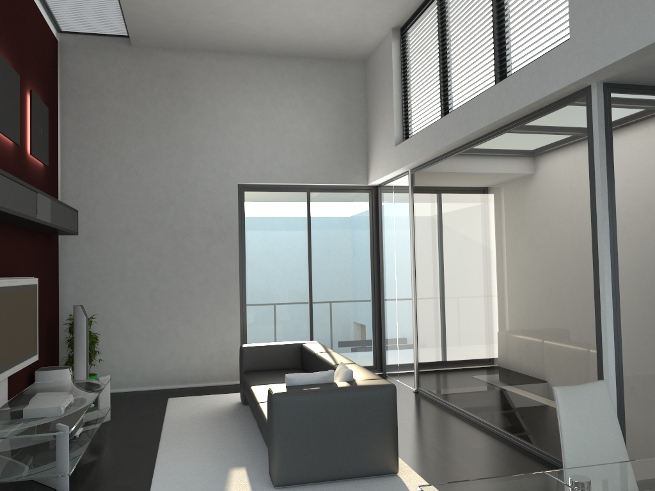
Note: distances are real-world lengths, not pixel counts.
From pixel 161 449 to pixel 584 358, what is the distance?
3.44 m

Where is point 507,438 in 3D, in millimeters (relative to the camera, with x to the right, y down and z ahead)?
(1546, 1656, 4870)

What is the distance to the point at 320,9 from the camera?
6.55m

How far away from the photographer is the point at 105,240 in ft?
23.9

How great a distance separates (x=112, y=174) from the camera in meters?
7.34

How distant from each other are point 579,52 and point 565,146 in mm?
676

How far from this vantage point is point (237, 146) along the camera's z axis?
7728 mm

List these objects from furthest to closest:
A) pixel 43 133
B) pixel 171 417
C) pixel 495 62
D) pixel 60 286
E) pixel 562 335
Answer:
pixel 60 286
pixel 43 133
pixel 171 417
pixel 495 62
pixel 562 335

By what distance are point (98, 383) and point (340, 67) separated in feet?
17.3

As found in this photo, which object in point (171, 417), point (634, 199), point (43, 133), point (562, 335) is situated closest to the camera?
point (634, 199)

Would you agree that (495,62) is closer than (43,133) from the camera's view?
Yes

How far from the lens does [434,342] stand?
6.33 m

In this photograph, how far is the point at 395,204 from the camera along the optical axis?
7509 millimetres

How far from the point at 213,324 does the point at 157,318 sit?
2.41ft

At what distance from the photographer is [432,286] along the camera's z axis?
6.38m

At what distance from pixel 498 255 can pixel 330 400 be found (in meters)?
2.06

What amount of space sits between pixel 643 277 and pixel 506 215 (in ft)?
4.27

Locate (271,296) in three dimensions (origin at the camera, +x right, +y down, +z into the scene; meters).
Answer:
(-0.77, 0.70, 7.84)

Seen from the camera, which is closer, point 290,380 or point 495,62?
point 290,380

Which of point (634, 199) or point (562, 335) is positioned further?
point (562, 335)

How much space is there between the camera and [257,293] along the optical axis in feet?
25.6

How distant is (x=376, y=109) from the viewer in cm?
772

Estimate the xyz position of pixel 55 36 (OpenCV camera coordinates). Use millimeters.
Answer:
(-3425, -2634, 7155)
